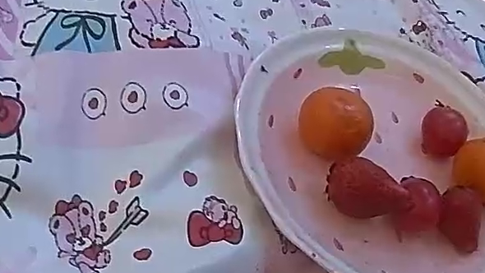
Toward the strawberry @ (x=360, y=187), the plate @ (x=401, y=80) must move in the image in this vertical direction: down.
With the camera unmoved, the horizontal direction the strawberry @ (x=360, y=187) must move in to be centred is left.
